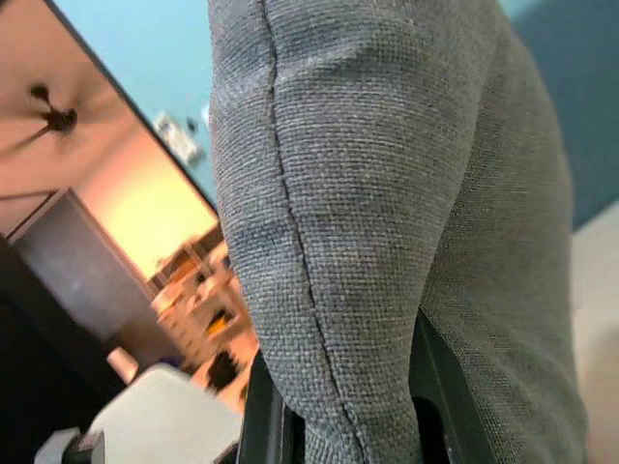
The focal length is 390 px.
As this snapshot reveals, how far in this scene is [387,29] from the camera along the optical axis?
7.4 cm

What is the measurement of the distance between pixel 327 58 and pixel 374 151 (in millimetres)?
21

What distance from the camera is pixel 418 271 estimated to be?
0.07 meters

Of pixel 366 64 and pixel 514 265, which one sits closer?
pixel 366 64

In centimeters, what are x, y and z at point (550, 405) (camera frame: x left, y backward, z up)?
(-7.0, -11.3, -5.2)

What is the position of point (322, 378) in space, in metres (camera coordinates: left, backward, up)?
(-0.002, -0.062, -0.024)

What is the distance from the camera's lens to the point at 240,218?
72 millimetres

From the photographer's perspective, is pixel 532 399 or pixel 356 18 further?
pixel 532 399

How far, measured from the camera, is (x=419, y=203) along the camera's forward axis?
6.9 cm

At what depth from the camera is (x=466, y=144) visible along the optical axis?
0.268 ft

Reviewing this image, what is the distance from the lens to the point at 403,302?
2.61 inches

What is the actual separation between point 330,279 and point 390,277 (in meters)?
0.01

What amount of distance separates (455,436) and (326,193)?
4.4cm

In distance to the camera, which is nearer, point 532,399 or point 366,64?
point 366,64

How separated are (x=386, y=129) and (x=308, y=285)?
0.101 ft

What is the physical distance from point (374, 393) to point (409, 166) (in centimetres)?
3.9

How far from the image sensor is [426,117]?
2.86 inches

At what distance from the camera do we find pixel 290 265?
0.07 m

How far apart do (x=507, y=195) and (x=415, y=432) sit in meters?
0.09

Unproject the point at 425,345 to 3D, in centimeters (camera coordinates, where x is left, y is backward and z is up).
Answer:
(-2.2, -7.5, -2.3)

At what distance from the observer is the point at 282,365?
0.214ft
